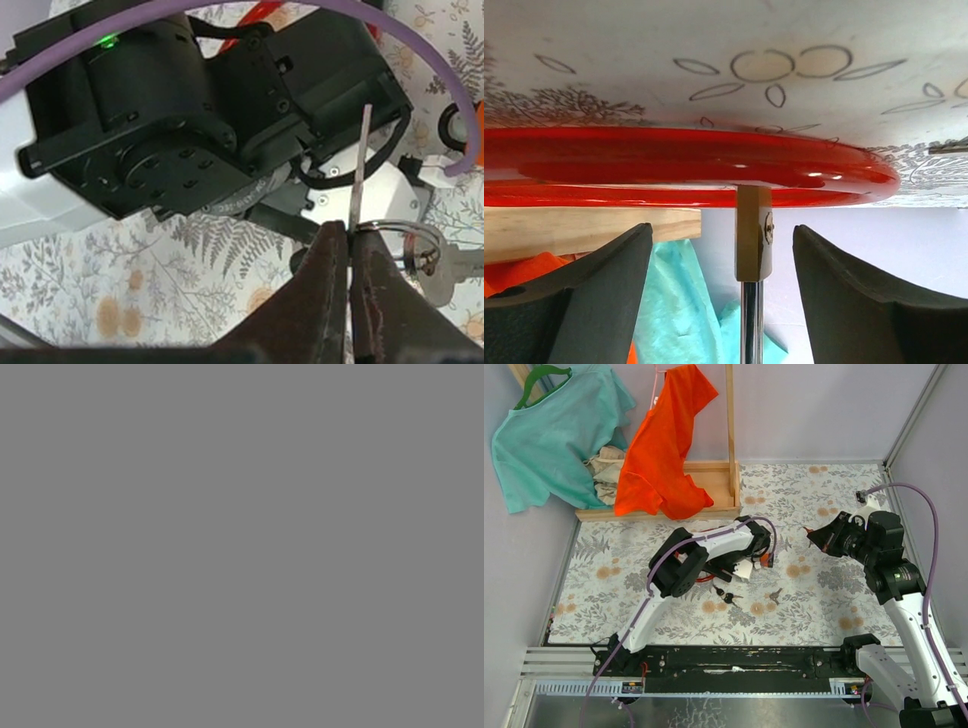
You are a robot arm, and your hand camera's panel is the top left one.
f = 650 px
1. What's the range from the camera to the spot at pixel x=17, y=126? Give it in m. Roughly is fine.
0.26 metres
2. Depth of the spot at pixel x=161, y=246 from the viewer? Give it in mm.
622 millimetres
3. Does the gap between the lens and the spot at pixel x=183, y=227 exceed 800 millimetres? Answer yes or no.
No
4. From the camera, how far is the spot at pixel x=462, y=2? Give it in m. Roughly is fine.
0.42 metres
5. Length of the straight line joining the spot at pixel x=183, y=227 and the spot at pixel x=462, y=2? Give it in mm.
317 millimetres
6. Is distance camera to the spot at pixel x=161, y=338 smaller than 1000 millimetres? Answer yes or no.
Yes
